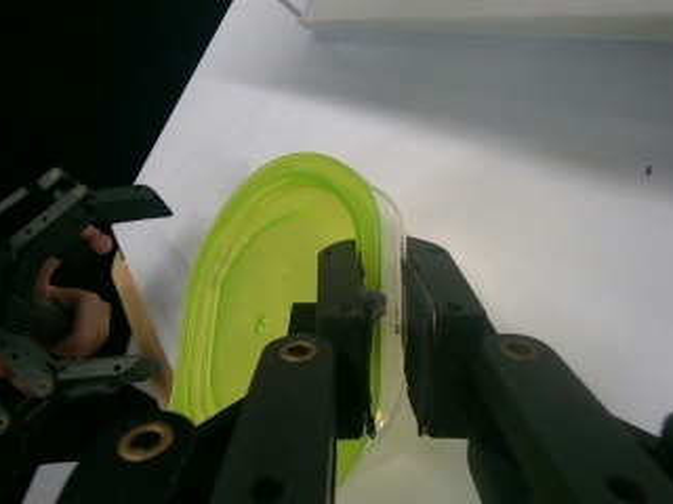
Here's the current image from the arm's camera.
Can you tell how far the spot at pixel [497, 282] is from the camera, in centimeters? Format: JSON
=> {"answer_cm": 15.7}
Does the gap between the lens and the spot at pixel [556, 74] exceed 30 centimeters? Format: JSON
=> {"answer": false}
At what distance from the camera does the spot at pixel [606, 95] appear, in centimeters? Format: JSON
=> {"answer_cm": 15.0}
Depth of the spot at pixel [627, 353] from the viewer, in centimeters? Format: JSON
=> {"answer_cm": 12.4}
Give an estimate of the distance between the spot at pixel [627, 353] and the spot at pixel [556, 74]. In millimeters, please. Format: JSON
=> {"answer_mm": 103}
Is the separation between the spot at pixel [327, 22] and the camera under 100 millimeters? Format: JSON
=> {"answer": false}
